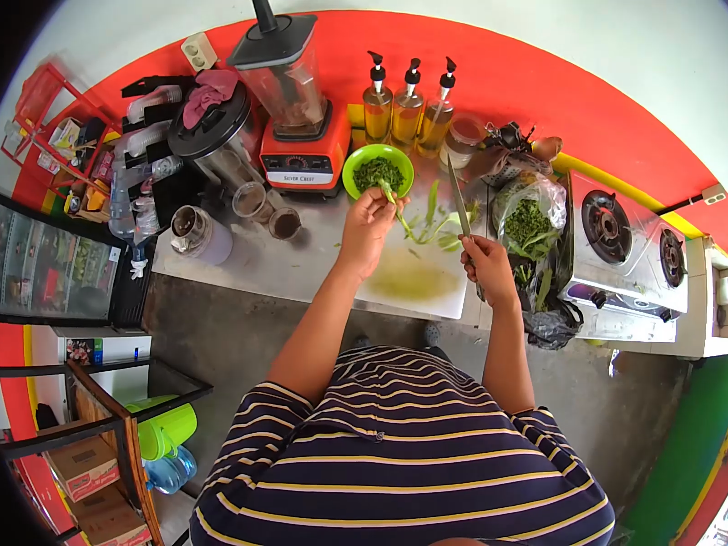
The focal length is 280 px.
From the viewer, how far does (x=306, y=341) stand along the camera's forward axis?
38.9 cm

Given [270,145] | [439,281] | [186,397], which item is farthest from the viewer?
[186,397]

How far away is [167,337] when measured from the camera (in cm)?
142.5

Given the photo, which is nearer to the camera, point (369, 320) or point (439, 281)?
point (439, 281)

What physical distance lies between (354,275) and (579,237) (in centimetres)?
58.3

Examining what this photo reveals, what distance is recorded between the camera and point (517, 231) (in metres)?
0.633

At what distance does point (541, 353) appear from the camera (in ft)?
4.504

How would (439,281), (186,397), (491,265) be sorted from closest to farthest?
1. (491,265)
2. (439,281)
3. (186,397)

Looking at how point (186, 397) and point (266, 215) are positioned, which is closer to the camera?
point (266, 215)

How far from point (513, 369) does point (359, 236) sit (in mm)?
326

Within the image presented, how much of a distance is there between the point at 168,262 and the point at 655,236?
156.1 cm

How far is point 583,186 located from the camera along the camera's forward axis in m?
0.564

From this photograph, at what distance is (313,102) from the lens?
40.6 cm

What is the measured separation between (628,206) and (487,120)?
0.560 m

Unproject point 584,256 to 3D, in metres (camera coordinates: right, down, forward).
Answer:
(0.557, -0.044, 0.547)

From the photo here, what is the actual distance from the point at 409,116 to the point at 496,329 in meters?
0.492

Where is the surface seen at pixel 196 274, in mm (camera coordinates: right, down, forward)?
(-486, 3, 701)

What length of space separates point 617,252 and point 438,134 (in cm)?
60.0

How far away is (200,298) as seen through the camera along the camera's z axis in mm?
1482

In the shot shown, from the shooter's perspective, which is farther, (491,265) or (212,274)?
(212,274)

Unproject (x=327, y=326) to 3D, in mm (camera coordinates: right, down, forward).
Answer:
(-54, 78, 400)

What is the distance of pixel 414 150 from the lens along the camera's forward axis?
2.313ft

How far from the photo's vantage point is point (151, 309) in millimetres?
1443
